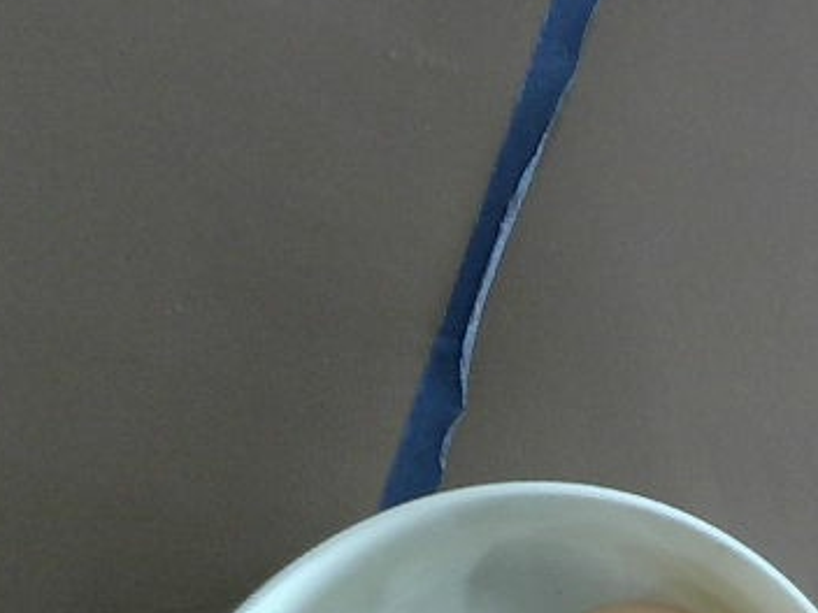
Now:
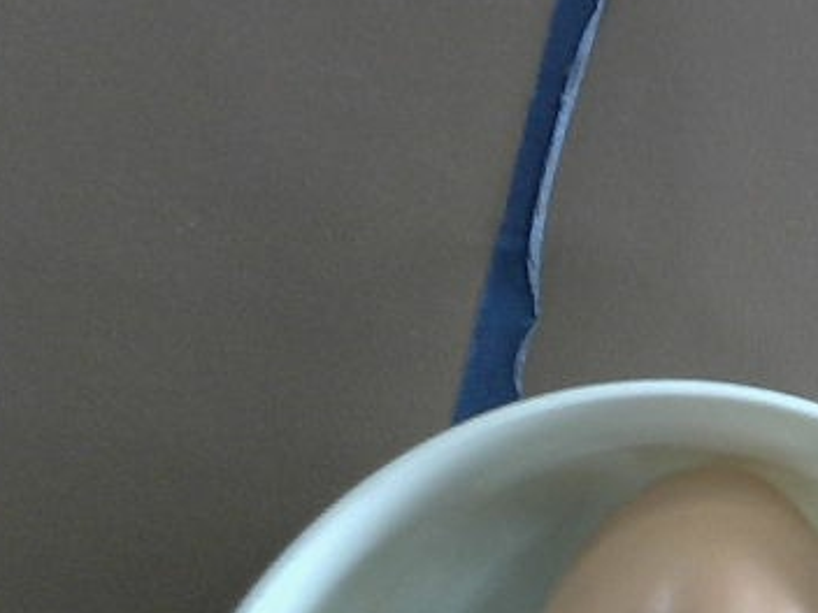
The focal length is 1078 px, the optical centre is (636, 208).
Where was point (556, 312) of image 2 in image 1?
[480, 405]
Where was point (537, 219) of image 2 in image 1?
[472, 325]
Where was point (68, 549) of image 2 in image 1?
[50, 577]
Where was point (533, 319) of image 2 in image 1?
[460, 409]
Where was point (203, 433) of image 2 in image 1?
[174, 486]
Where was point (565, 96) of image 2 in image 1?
[504, 223]
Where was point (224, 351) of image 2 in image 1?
[197, 418]
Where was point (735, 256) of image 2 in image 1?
[632, 369]
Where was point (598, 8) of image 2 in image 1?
[537, 152]
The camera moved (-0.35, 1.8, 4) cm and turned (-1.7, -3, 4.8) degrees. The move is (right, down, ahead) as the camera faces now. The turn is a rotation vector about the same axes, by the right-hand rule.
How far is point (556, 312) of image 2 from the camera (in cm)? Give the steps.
In image 1: (480, 405)
Lens distortion: small
With the camera's turn undone = (480, 405) rotated by (1.7, 3, -4.8) degrees = (553, 381)
Parallax in y = 381 − 312 = 69 px
Pixels from centre = 381 − 208 = 173 px
Depth = (focal length × move down − pixels from centre × move ahead) / parallax = (1078 × 1.8 − 173 × 4) / 69 = (1940.4 − 692) / 69 = 1248.4 / 69 = 18.1 cm
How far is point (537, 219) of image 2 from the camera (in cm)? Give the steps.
In image 1: (472, 325)
Lens distortion: small
With the camera's turn undone = (472, 325) rotated by (1.7, 3, -4.8) degrees = (539, 303)
Parallax in y = 303 − 219 = 84 px
Pixels from centre = 303 − 208 = 95 px
Depth = (focal length × move down − pixels from centre × move ahead) / parallax = (1078 × 1.8 − 95 × 4) / 84 = (1940.4 − 380) / 84 = 1560.4 / 84 = 18.6 cm
